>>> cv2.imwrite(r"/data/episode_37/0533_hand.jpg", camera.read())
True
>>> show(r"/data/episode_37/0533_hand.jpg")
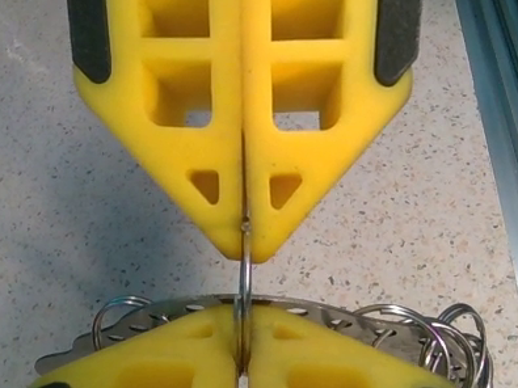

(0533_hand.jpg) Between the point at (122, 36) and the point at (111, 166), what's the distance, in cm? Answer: 33.9 centimetres.
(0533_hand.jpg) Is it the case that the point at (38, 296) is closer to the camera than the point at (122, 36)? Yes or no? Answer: No.
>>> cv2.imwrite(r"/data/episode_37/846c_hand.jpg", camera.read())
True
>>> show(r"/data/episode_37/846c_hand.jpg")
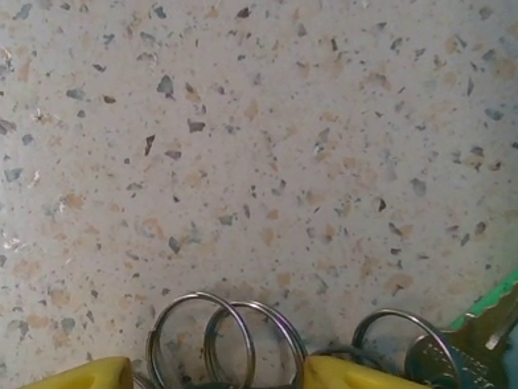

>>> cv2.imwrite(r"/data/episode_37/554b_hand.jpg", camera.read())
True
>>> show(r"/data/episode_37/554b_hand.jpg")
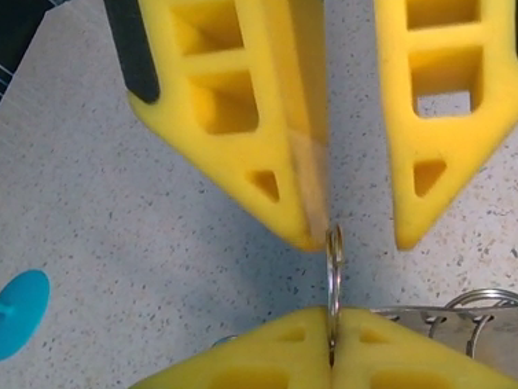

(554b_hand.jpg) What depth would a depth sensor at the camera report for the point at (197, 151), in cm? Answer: 8.7 centimetres.
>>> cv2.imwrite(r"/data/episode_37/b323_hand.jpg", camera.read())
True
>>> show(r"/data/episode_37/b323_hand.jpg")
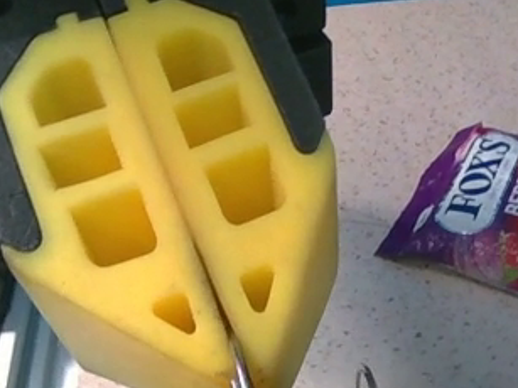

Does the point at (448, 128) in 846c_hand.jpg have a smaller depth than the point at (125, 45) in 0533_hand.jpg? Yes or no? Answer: No.
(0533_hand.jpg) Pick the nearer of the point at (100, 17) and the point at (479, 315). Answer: The point at (100, 17).
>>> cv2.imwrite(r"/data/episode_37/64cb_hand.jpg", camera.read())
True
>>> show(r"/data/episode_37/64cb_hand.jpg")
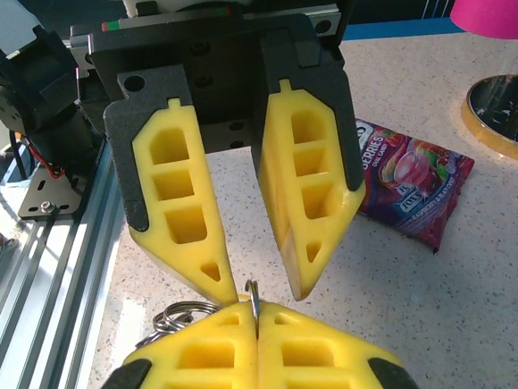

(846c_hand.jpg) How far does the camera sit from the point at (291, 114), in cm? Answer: 10.4 centimetres.
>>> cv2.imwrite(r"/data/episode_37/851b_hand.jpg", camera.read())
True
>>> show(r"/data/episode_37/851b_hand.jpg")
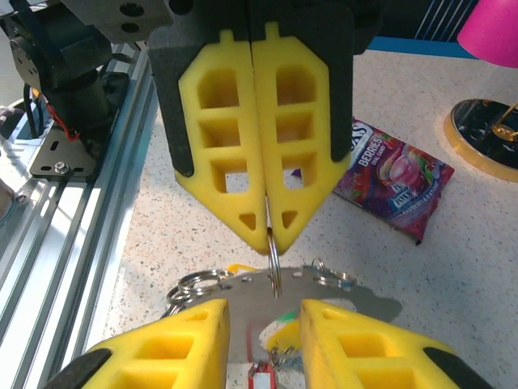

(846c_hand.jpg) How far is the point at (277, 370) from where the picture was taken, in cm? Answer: 10.7 centimetres.
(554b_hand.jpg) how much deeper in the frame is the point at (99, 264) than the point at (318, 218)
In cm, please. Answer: 35.7 centimetres.
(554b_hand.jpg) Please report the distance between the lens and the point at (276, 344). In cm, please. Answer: 7.9 centimetres.
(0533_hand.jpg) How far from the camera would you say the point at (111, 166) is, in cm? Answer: 39.5 centimetres.
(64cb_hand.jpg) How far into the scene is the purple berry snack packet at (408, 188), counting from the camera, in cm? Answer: 35.3 centimetres.
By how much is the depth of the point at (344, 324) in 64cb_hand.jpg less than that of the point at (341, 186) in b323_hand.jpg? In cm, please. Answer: 16.1 centimetres.
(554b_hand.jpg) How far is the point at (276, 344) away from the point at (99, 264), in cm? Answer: 39.4 centimetres.
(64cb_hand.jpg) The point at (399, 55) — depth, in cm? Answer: 56.5 centimetres.
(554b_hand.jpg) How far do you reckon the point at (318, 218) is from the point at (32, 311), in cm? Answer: 42.7 centimetres.
